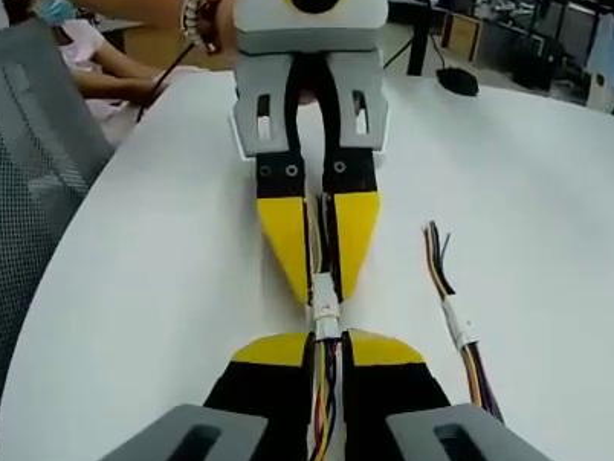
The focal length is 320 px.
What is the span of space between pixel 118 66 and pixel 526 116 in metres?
0.998

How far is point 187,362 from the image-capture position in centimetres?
14.7

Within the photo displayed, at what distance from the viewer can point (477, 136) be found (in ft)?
1.141

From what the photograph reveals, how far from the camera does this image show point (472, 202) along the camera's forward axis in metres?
0.250

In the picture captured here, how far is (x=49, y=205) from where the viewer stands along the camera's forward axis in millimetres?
236

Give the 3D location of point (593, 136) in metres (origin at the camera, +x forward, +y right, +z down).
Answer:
(0.415, 0.545, -0.158)

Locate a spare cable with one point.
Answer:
[455,332]

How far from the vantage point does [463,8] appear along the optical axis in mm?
3868

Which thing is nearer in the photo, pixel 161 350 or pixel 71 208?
pixel 161 350

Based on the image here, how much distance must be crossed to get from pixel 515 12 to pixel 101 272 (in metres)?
5.553

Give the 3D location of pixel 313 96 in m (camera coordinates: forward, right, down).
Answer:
(0.179, 0.004, -0.078)

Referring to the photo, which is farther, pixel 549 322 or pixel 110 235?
pixel 110 235

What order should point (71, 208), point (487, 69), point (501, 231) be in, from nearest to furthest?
point (501, 231)
point (71, 208)
point (487, 69)

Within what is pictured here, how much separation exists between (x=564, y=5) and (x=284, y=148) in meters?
5.433

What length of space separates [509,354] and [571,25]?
5239mm

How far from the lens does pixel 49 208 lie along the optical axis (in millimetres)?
237

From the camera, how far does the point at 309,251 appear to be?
0.142m

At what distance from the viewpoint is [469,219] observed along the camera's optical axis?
0.769 ft
